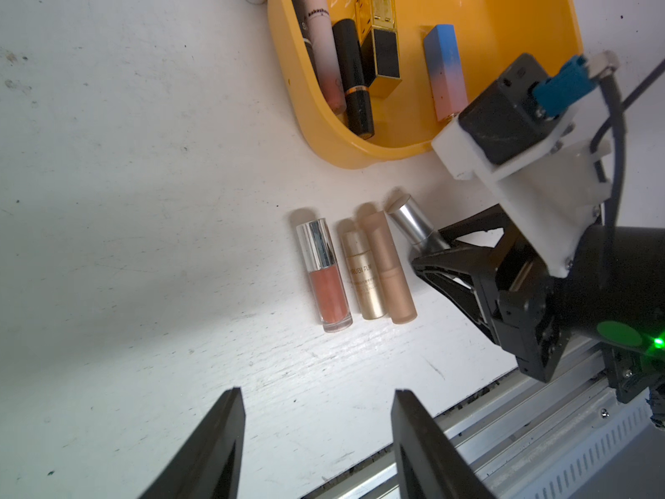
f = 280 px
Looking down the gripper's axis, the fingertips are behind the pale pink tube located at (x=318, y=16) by 18.5 cm.
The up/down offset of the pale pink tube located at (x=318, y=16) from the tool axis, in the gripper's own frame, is 13.5 cm up.
